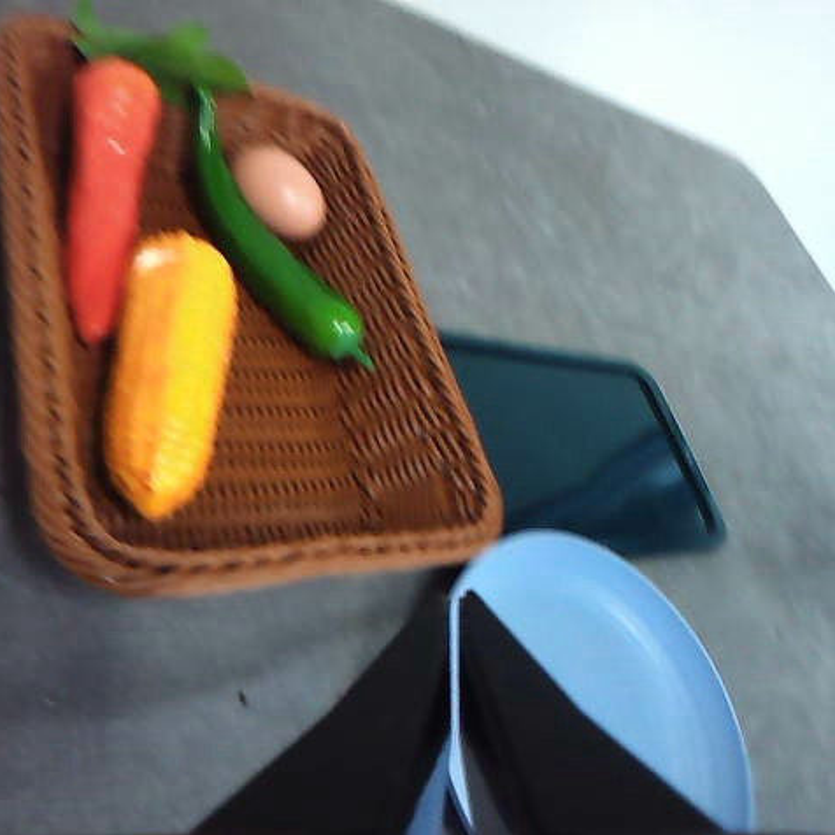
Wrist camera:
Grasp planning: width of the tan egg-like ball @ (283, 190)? 0.040m
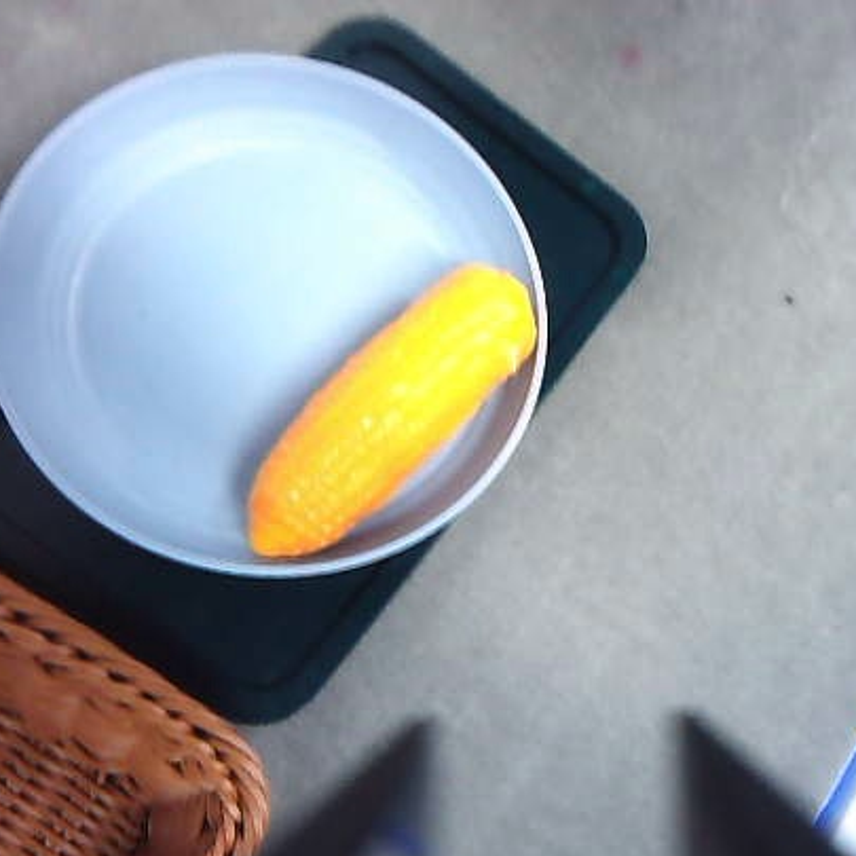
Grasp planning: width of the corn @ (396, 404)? 0.045m
